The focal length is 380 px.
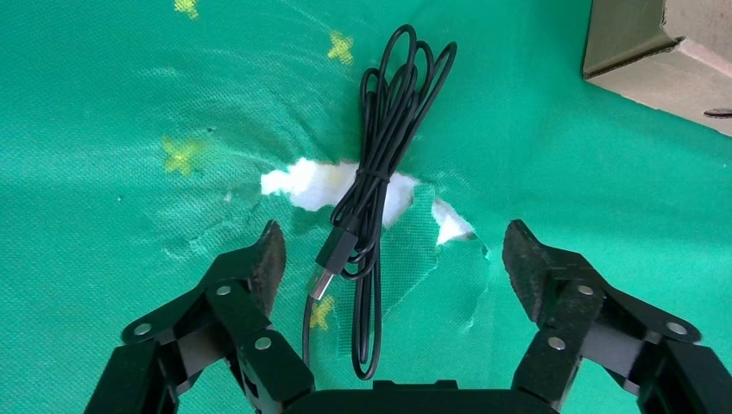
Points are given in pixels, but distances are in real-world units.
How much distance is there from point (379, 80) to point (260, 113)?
57 mm

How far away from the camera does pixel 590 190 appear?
8.69 inches

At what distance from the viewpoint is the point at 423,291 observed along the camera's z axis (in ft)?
0.63

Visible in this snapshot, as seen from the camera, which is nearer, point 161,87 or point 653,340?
point 653,340

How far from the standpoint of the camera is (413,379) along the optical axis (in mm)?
189

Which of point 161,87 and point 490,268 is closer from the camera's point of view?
point 161,87

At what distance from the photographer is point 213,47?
16.2 centimetres

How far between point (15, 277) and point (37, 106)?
66 millimetres

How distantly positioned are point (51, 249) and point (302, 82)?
123 millimetres

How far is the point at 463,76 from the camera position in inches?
7.71

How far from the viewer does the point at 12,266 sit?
14.2cm

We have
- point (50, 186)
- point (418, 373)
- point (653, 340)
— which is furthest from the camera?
point (418, 373)

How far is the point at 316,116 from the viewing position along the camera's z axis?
17.4cm

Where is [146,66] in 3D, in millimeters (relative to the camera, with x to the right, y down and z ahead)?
(-92, -60, 154)

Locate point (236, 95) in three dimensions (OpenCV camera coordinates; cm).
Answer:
(-5.8, -5.1, 16.4)

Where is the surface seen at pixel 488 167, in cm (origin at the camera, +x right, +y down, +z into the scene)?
(6.4, -2.3, 20.1)

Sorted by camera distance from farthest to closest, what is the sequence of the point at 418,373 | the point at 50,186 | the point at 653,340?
the point at 418,373 > the point at 50,186 > the point at 653,340

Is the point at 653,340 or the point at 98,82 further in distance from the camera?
the point at 98,82

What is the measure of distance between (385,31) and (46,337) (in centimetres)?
19.6

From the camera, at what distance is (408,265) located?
0.617ft

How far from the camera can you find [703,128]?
24.8 cm

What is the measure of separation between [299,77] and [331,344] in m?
0.13

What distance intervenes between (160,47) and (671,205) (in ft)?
0.99
